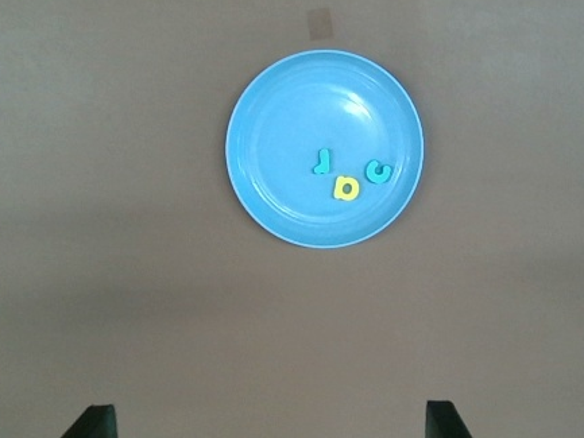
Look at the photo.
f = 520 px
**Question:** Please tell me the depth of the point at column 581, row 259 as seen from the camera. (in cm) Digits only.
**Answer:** 56.2

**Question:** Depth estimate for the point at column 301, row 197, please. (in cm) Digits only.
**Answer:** 54.8

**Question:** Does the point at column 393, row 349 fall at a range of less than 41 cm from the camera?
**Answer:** no

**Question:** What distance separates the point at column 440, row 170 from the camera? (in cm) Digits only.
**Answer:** 54.6

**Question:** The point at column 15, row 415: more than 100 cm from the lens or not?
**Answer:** no

